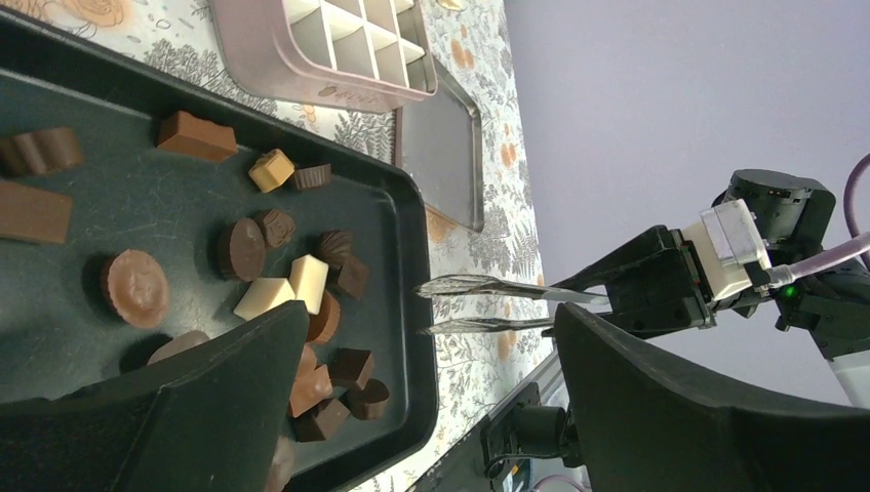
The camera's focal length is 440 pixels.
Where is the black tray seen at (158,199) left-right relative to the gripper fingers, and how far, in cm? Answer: left by 14.5 centimeters
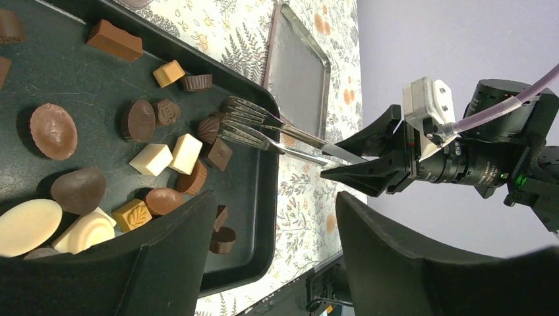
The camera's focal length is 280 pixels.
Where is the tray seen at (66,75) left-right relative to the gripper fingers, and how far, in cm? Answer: left by 15.7 centimeters
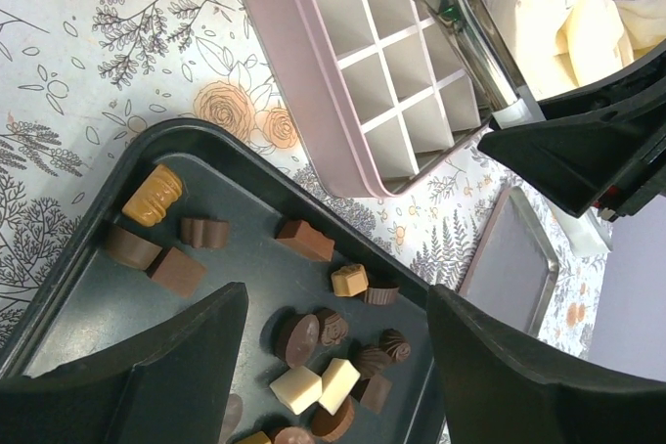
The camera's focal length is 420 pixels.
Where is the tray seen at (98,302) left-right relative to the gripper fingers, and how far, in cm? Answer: left by 12.3 centimeters
